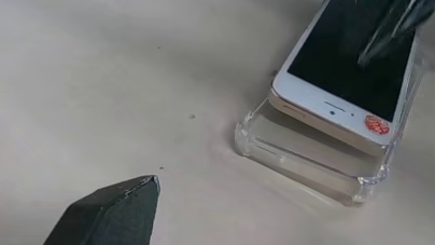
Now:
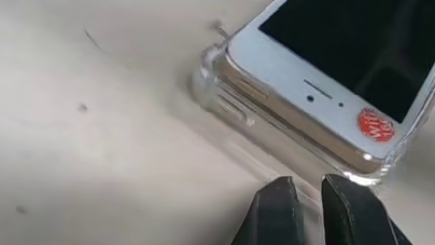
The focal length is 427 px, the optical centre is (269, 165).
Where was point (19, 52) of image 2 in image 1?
[152, 78]
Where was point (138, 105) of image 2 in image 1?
[224, 114]
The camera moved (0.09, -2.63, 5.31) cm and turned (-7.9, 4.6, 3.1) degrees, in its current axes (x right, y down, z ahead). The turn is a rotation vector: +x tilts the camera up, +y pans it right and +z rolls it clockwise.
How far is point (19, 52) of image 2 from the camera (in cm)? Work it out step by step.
Same point in image 1: (152, 78)
Lens distortion: small
With the camera's turn undone = (152, 78) rotated by (7.9, -4.6, -3.1) degrees = (102, 19)
Parallax in x = 102 - 19 = 83 px
Pixels from centre = 102 - 269 = -167 px
Depth = (focal length · move right - pixels from centre · move ahead) / parallax = (427 · 0.09 - (-167) · 5.31) / 83 = (38.43 - (-886.77)) / 83 = 925.2 / 83 = 11.1 cm
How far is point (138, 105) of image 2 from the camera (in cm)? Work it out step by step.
Same point in image 1: (224, 114)
Lens distortion: small
With the camera's turn undone = (224, 114) rotated by (7.9, -4.6, -3.1) degrees = (183, 55)
Parallax in y = 55 - 105 = -50 px
Pixels from centre = 55 - 165 = -110 px
Depth = (focal length · move down - pixels from centre · move ahead) / parallax = (427 · (-2.63) - (-110) · 5.31) / (-50) = (-1123.01 - (-584.1)) / (-50) = -538.91 / (-50) = 10.8 cm
